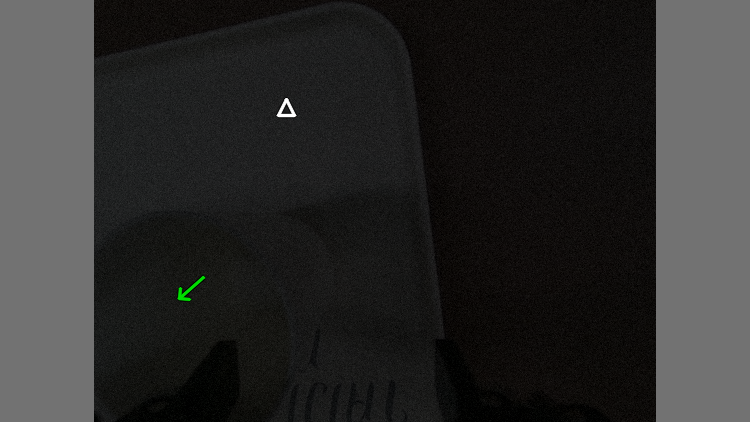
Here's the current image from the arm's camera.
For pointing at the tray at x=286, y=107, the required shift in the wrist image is up.
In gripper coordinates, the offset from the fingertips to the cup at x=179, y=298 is 6.6 cm left, 1.9 cm up and 1.1 cm forward.
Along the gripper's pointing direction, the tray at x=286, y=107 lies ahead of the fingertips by 4.7 cm.
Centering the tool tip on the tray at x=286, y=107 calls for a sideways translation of 2.5 cm left.
